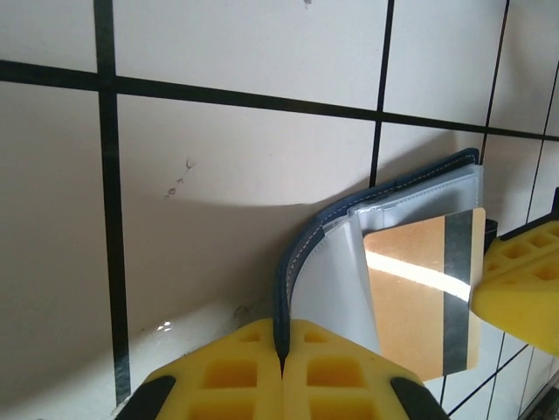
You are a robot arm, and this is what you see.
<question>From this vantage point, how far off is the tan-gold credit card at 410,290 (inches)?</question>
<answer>5.8</answer>
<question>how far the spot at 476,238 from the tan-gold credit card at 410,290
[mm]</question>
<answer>36</answer>
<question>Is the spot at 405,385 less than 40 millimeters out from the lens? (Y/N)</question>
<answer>N</answer>
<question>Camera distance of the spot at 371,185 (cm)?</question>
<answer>14.3</answer>
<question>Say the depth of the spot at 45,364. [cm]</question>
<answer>8.2</answer>
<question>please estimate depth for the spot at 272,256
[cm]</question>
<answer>11.8</answer>
